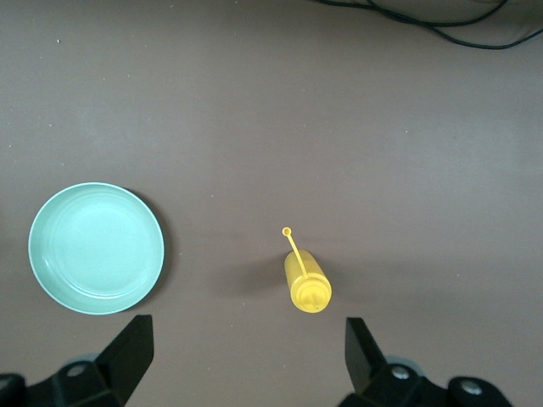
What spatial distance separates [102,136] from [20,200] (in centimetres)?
16.1

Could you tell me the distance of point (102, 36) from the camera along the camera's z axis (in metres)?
0.487

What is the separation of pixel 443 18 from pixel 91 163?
22.96 inches

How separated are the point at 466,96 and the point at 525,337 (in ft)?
1.320

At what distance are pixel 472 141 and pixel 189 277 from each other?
49.2 cm

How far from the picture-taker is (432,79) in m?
0.504

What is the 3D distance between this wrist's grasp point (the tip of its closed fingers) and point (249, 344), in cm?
39.5

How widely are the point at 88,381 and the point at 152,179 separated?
431 mm

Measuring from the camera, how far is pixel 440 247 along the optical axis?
51.9 centimetres

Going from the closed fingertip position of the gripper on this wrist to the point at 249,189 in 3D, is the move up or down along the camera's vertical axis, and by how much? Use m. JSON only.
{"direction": "up", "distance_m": 0.083}

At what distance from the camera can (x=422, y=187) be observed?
1.684ft

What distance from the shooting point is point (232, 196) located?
1.663 feet

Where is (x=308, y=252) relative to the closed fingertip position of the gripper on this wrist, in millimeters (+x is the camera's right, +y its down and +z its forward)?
(64, 12, 337)

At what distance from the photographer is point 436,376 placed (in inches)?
20.89

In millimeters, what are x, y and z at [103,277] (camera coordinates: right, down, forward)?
(-262, 113, 504)

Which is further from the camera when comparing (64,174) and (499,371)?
(499,371)

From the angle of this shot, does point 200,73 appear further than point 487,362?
No

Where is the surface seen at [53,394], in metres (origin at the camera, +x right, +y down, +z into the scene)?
(-0.065, 0.056, 0.097)

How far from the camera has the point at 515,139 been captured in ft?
1.683

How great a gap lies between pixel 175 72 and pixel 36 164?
256 millimetres

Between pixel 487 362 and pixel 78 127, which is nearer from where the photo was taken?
pixel 78 127

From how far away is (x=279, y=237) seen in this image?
0.512m

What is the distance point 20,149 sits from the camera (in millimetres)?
496

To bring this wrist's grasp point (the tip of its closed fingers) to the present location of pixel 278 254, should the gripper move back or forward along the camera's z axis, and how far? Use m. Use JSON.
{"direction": "forward", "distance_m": 0.350}

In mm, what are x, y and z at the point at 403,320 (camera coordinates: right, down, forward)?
(208, 186, 523)
